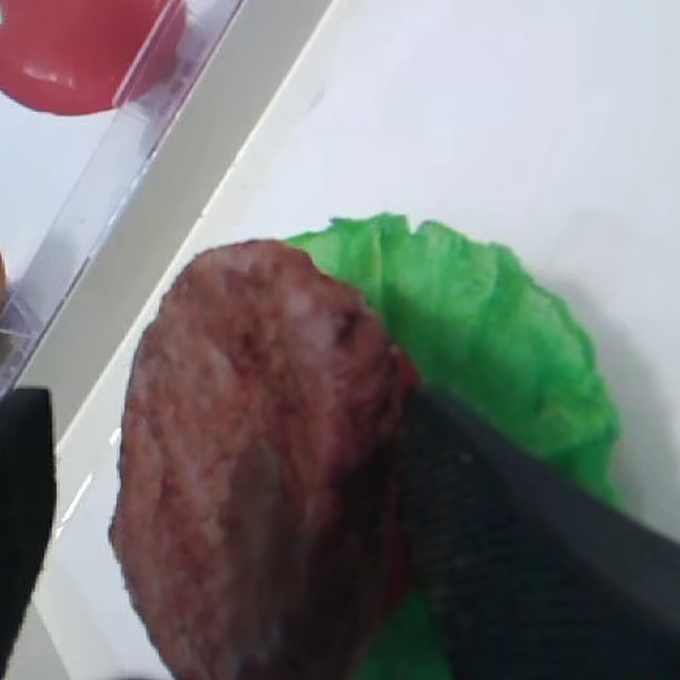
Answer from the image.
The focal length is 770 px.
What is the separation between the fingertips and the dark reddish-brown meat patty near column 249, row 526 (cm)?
1.4 centimetres

